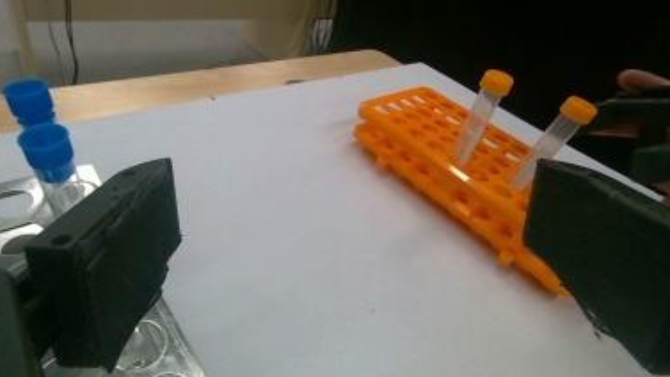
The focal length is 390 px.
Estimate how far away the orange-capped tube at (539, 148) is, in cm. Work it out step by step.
True size ≈ 8.0 cm
Opposite edges: (510, 178), (587, 101)
Size in the image = √((587 − 510)² + (178 − 101)²) = 109 px
Depth = focal length × true size / size in the image = 390 × 8.0 / 109 = 28.6 cm
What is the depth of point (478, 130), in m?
0.309
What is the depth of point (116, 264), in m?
0.068
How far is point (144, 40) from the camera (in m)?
2.090
